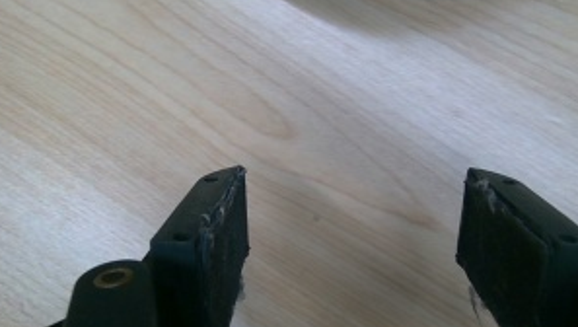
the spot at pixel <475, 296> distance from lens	11.4 cm
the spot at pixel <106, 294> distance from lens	6.3 cm
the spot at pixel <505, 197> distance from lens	8.0 cm
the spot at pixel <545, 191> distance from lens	11.7 cm
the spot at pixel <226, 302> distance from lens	8.0 cm
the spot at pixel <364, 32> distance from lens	13.0 cm
